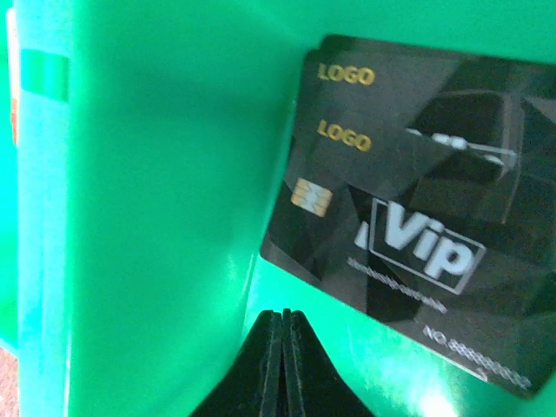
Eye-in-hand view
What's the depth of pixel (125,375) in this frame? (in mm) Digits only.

85

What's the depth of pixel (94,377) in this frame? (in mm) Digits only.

75

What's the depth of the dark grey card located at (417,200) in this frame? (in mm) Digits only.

91

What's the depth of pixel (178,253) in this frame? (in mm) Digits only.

88

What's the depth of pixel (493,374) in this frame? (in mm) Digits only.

92

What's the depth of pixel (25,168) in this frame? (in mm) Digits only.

62

